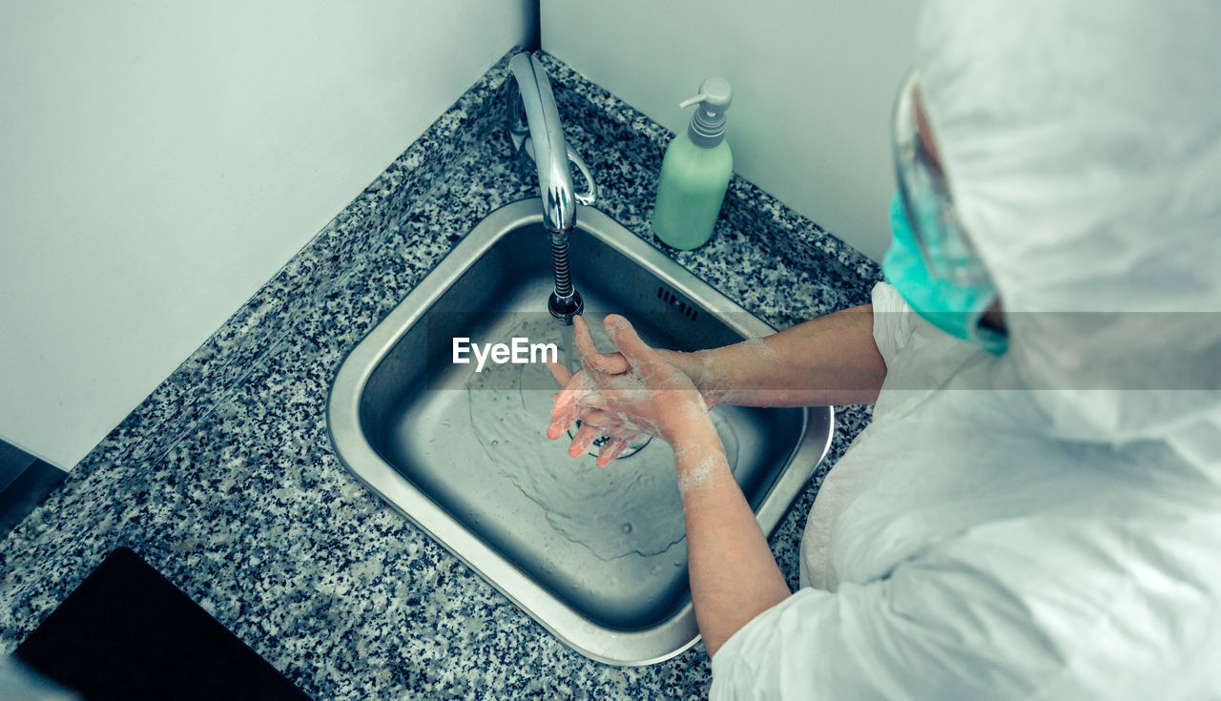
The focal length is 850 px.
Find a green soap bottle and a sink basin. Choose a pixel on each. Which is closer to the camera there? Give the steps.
Green soap bottle: at (694, 171), depth ~ 74.5 cm
Sink basin: at (532, 478), depth ~ 86.9 cm
Depths: 74.5 < 86.9
Answer: green soap bottle
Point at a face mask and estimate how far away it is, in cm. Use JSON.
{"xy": [938, 290], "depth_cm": 51.6}
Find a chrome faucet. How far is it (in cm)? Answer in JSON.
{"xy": [549, 169], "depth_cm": 66.6}
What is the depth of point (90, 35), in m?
0.503
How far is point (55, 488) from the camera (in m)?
0.661
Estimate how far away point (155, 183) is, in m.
0.590
